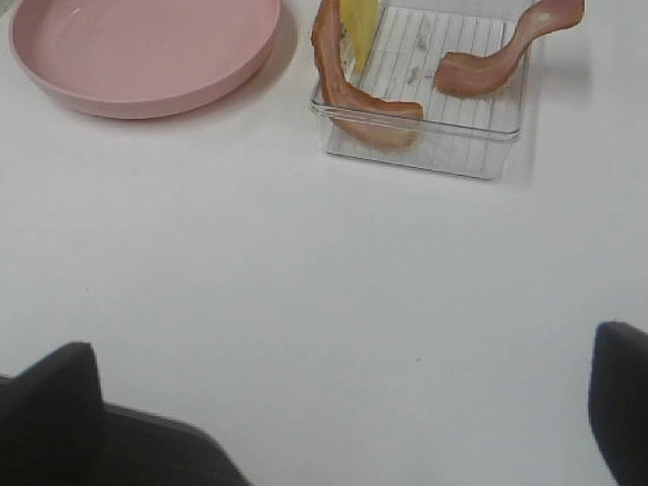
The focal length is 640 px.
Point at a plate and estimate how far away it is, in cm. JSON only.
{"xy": [145, 29], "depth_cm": 51.5}
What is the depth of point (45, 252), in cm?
39.8
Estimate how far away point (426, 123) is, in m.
0.388
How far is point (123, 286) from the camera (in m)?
0.381
